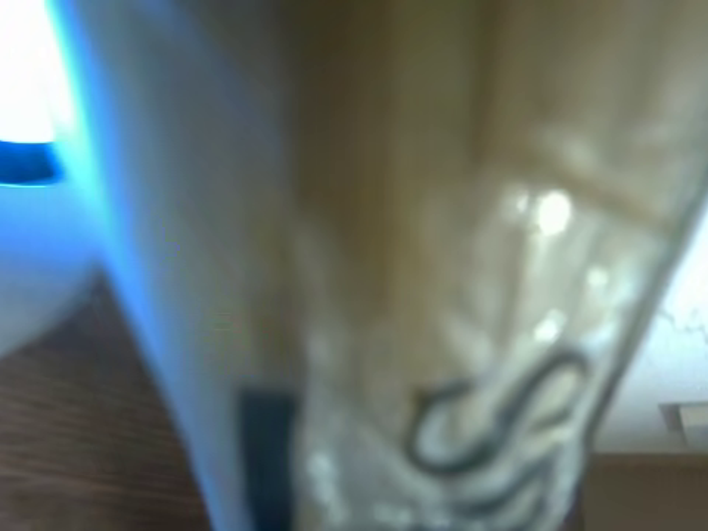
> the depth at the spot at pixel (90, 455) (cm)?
Around 13.9 cm.
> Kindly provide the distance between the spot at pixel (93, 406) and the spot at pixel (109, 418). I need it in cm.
Around 0.6 cm.
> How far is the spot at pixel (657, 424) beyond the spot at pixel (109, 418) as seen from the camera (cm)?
Around 38.0 cm.
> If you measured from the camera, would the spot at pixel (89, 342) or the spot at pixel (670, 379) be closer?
The spot at pixel (89, 342).
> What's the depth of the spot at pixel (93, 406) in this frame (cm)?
Around 14.3 cm.
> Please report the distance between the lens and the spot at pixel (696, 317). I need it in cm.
Around 31.1 cm.
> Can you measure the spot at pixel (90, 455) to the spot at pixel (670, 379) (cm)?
Around 45.0 cm.
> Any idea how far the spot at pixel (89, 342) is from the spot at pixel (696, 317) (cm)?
Around 35.2 cm.
